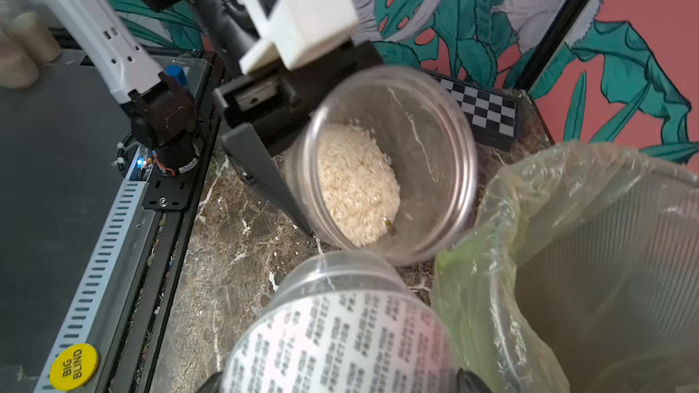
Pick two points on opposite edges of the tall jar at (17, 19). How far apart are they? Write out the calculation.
Actual span ~ 6.4 cm
Endpoints: (5, 30), (31, 8)
Apparent span = sqrt((31 - 5)**2 + (30 - 8)**2) = 34 px
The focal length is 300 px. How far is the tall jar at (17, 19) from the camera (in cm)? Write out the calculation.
Distance = focal length * actual span / apparent span = 300 * 6.4 / 34 = 56.5 cm
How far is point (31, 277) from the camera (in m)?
0.424
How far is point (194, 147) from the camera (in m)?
0.530
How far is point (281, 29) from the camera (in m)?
0.127
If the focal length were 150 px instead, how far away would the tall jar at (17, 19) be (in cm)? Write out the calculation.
Distance = focal length * actual span / apparent span = 150 * 6.4 / 34 = 28.2 cm
